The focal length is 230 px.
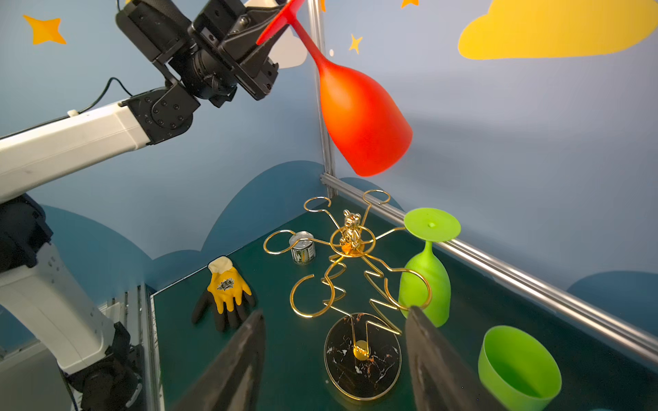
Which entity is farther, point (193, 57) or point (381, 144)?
point (193, 57)

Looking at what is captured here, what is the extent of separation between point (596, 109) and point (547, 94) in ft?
0.225

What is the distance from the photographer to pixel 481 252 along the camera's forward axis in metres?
0.574

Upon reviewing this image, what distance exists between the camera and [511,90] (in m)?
0.443

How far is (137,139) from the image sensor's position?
0.315 meters

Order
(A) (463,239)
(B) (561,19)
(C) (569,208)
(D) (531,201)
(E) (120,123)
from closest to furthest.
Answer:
(E) (120,123) → (B) (561,19) → (C) (569,208) → (D) (531,201) → (A) (463,239)

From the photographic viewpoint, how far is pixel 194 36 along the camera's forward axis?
0.870 ft

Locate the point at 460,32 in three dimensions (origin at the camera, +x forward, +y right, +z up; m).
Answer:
(0.475, 0.268, 0.299)

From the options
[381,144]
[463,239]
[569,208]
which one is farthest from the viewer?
[463,239]

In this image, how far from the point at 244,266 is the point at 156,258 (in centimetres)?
26.6

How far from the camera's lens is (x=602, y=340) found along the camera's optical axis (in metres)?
0.455

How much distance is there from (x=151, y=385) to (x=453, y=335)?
637 millimetres

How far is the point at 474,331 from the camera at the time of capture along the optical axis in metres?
0.495

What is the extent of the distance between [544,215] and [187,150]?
89.6 cm

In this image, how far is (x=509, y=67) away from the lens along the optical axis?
43.4cm

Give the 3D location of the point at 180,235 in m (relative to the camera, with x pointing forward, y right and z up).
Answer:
(0.734, -0.479, -0.141)

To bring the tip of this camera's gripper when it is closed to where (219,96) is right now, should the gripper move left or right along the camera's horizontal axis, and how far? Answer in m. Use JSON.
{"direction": "left", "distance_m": 0.163}

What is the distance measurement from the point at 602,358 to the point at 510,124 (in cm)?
44.6

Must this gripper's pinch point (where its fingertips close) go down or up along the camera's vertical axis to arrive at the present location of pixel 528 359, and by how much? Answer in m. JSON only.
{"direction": "down", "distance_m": 0.180}

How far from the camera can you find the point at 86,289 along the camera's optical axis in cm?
63.5

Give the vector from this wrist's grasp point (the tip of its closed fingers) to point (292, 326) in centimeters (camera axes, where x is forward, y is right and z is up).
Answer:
(45.3, -8.9, -25.8)

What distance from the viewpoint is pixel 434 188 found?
0.654 meters

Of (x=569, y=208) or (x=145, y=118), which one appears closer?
(x=145, y=118)

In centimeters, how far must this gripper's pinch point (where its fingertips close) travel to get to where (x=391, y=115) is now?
18.8

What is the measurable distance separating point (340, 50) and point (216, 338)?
2.727 ft

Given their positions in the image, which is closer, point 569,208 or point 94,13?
point 569,208

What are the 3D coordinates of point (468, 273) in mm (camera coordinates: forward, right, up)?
(617, 369, -215)
